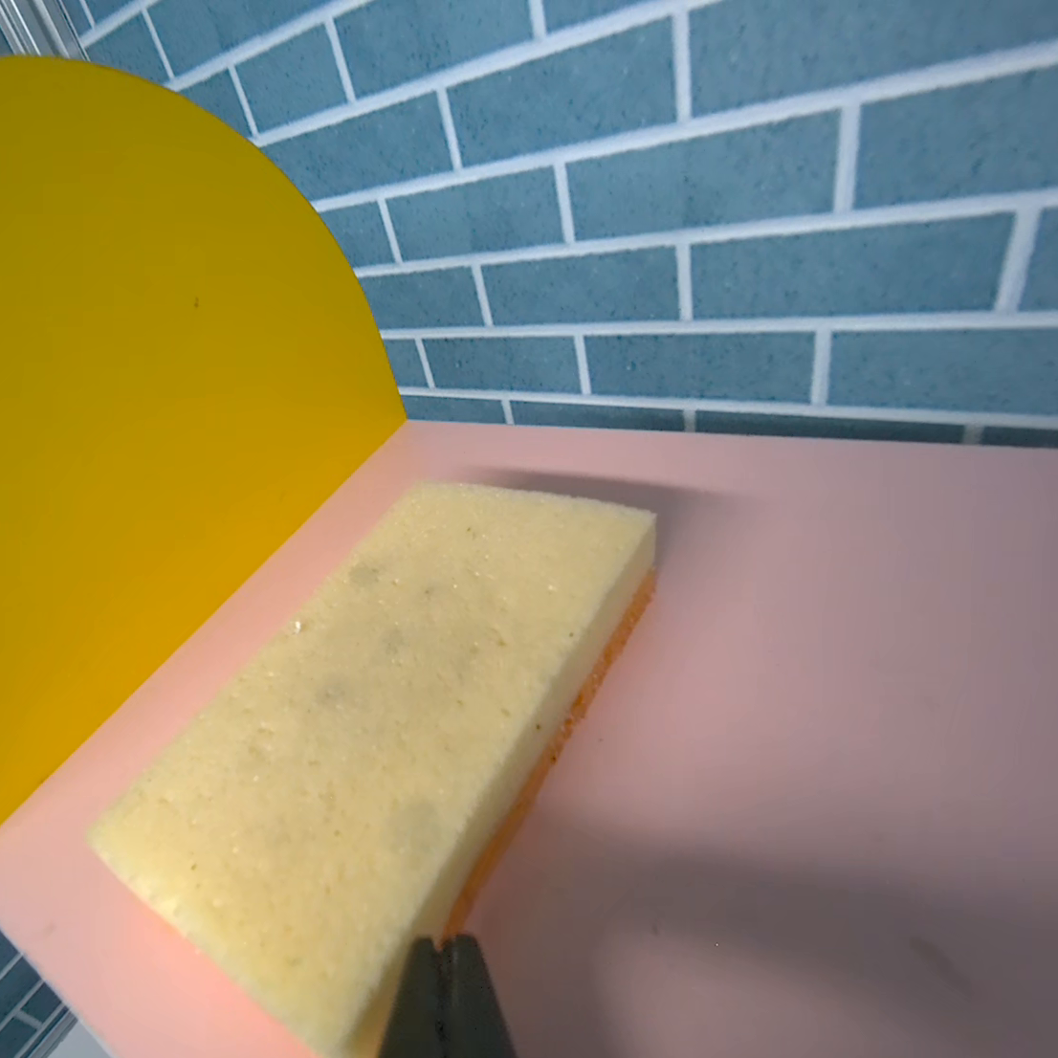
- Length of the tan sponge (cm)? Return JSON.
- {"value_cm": 11.5}
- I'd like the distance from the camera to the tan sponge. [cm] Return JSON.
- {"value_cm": 12.6}
